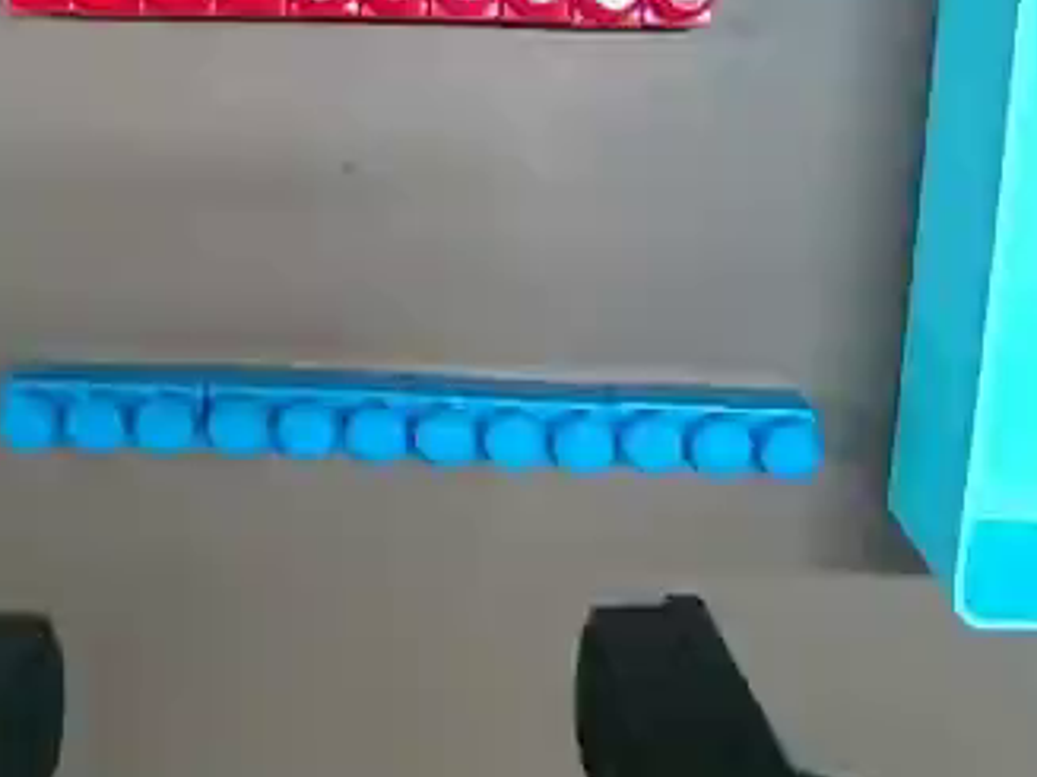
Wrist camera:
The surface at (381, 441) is 5.2 cm above the table.
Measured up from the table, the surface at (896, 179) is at 0.0 cm.
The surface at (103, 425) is 5.3 cm above the table.
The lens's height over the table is 58.2 cm.
